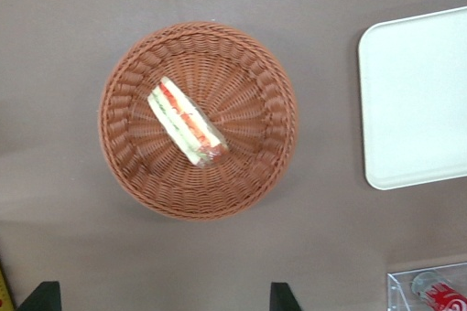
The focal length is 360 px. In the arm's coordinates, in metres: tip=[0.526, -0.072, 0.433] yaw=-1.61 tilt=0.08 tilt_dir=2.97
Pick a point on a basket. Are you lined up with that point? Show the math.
Basket: at (220, 66)
Where the gripper would land: (186, 156)
Gap right in the picture ≈ 0.050 m
Gap up in the picture ≈ 0.119 m
Picture right, in the arm's axes = (cos(yaw), sin(yaw)) = (cos(-1.61), sin(-1.61)) = (-0.039, -0.999)
Picture up, in the arm's axes = (-sin(yaw), cos(yaw)) = (0.999, -0.039)
Move = gap right * picture right + gap up * picture up = 0.050 * (-0.039, -0.999) + 0.119 * (0.999, -0.039) = (0.117, -0.055) m
Goal = tip + move = (0.526, -0.072) + (0.117, -0.055) = (0.643, -0.127) m
Length of the move = sqrt(0.117^2 + (-0.055)^2) = 0.129 m
Lined up (within 0.02 m)? 0.129 >= 0.02, so no
